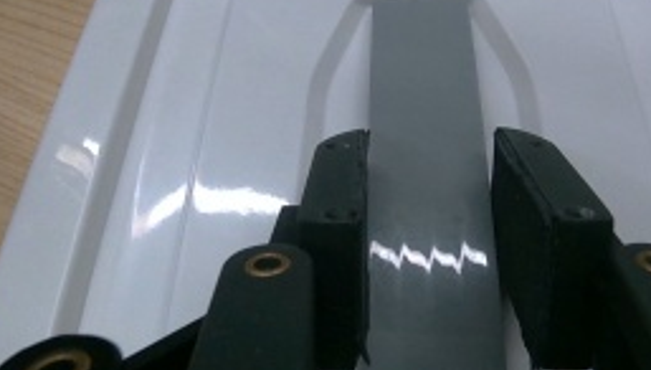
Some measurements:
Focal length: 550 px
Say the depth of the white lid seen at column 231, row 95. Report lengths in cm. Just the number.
13.5

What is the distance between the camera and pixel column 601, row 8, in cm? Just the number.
13.9

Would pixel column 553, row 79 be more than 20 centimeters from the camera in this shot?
no

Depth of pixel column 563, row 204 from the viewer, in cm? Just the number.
7.1

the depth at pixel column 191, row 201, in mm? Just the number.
125

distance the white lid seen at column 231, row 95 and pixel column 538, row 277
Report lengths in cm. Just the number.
8.8

